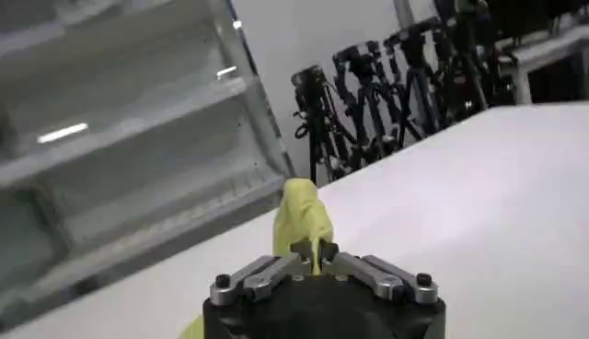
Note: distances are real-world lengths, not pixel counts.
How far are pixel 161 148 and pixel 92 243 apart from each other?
18.10 inches

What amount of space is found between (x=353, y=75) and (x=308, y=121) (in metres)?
0.302

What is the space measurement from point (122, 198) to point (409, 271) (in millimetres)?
1300

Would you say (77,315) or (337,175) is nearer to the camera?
(77,315)

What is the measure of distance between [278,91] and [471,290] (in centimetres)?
144.0

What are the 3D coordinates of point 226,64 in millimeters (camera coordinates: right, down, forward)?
(-308, -485, 1359)

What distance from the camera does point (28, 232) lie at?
114.1cm

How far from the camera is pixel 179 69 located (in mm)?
1313

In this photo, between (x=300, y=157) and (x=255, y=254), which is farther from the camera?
(x=300, y=157)

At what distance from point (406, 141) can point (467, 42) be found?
519 millimetres

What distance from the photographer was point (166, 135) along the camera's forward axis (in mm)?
1311

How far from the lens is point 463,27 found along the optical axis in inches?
53.78

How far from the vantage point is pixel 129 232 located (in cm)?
113.2

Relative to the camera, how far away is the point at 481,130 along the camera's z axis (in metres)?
0.628

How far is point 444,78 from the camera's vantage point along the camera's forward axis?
4.305 feet

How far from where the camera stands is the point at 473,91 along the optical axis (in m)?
1.364

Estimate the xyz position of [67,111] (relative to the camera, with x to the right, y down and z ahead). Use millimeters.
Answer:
(-918, -247, 1213)

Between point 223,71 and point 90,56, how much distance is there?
19.98 inches

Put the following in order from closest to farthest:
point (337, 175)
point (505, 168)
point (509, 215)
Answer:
point (509, 215) < point (505, 168) < point (337, 175)

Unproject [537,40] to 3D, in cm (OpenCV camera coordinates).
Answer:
(127.4, -70.3, 159.1)

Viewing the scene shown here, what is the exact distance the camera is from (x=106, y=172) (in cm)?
126.7

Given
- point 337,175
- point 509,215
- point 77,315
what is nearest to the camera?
point 509,215
